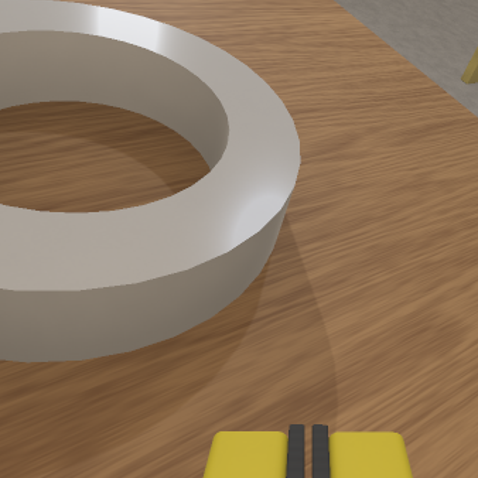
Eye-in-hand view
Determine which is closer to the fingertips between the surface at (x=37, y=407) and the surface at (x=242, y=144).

the surface at (x=37, y=407)

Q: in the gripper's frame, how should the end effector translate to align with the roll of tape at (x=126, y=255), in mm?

left by 36mm, then up by 21mm

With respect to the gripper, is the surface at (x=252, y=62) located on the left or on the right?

left

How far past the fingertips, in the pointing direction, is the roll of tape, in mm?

approximately 31mm

